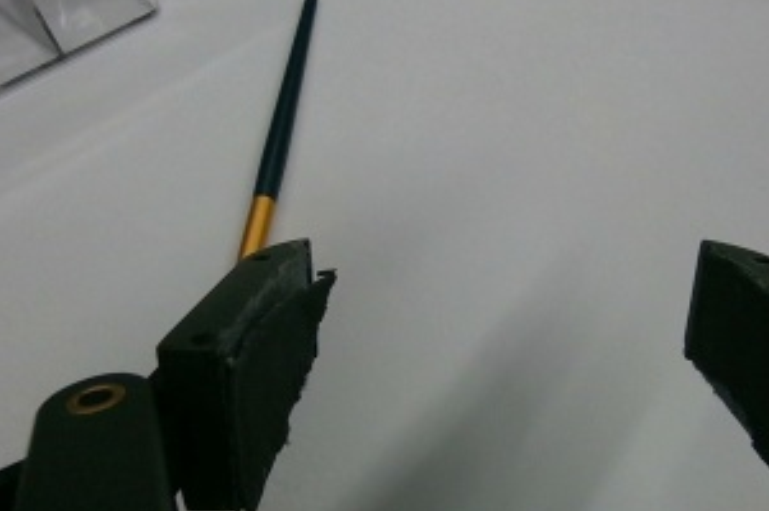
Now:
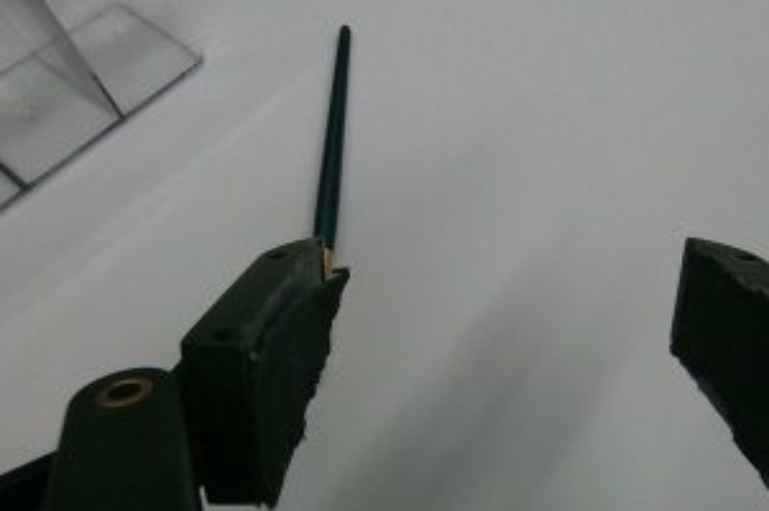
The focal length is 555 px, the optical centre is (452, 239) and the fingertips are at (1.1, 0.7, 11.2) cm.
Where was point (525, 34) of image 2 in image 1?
[496, 16]
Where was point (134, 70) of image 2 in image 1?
[82, 12]
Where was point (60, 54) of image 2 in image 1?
out of view
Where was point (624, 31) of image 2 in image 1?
[600, 24]
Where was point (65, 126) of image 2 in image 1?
out of view
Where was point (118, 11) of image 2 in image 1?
out of view
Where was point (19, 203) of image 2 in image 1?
out of view
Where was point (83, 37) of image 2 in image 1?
out of view
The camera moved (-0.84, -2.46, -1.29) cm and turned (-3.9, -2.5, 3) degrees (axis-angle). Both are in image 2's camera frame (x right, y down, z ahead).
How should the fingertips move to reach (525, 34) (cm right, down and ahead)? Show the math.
Match in image 1: (496, 16)
Lens distortion: small
With the camera's turn undone = (496, 16) rotated by (3.9, 2.5, -3) degrees = (509, -33)
Shift in y = -33 - 34 = -67 px
Pixels from centre = -33 - 239 = -272 px
Depth = (focal length · move down - pixels from centre · move ahead) / shift = (555 · (-2.46) - (-272) · (-1.29)) / (-67) = (-1365.3 - 350.88) / (-67) = -1716.18 / (-67) = 25.6 cm
Right of the camera = (x - centre x) · depth / focal length = (525 - 452) · 25.6 / 555 = 3.4 cm
Down from the camera = (y - centre y) · depth / focal length = (34 - 239) · 25.6 / 555 = -9.5 cm
From the fingertips = (right, down, depth) - fingertips = (3.4, -9.5, 25.6) - (1.1, 0.7, 11.2) = (2.3, -10.2, 14.4) cm
If I closed now, would that point be between the fingertips? no
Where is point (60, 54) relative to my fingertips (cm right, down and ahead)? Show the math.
Match in image 1: out of view, so can't triangulate
Depth ≈ 18.0 cm
Right of the camera ≈ -12.9 cm
Down from the camera ≈ -6.1 cm
From the fingertips = (right, down, depth) - fingertips = (-12.9, -6.1, 18.0) - (1.1, 0.7, 11.2) = (-14.0, -6.8, 6.8) cm
If I closed now, would that point be between the fingertips? no
